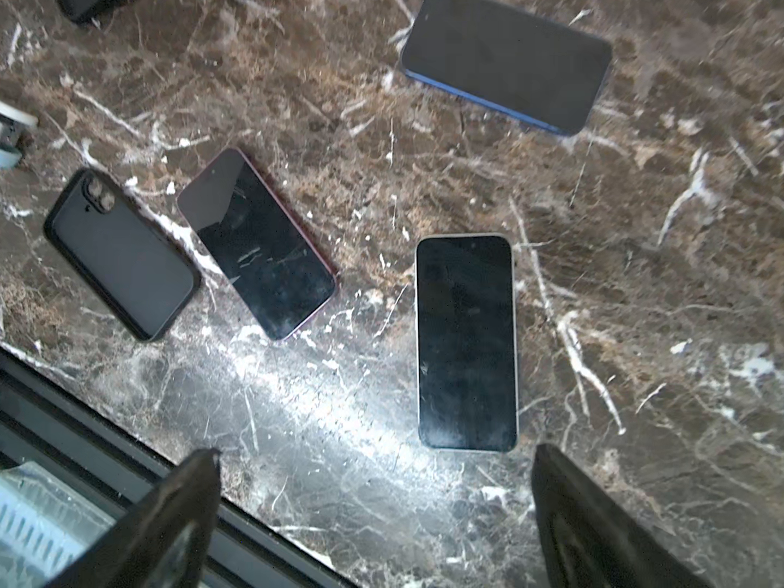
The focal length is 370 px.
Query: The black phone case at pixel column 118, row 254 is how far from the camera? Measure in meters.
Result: 0.323 meters, roughly.
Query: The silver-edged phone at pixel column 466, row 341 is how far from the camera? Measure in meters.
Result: 0.267 meters, roughly.
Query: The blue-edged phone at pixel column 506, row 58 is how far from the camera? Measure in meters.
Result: 0.276 meters, roughly.
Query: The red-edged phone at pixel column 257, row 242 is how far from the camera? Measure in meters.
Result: 0.296 meters, roughly.
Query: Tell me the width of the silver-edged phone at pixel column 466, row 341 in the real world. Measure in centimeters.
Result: roughly 7.0 centimeters
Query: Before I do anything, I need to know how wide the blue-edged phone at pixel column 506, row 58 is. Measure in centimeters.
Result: Best guess: 7.4 centimeters.
